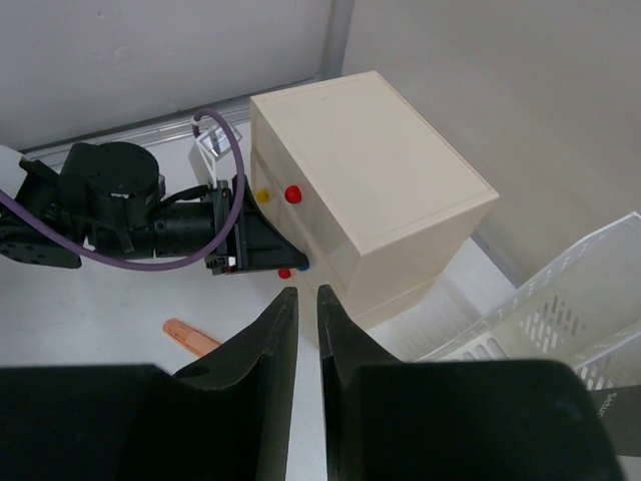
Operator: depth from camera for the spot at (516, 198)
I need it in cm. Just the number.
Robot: 59.9
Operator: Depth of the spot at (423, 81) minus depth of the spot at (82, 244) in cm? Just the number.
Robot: 33.6
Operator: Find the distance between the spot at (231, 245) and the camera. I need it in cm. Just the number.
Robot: 39.1
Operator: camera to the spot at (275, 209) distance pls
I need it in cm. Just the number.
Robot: 49.1
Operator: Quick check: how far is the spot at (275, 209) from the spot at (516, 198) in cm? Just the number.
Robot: 37.0
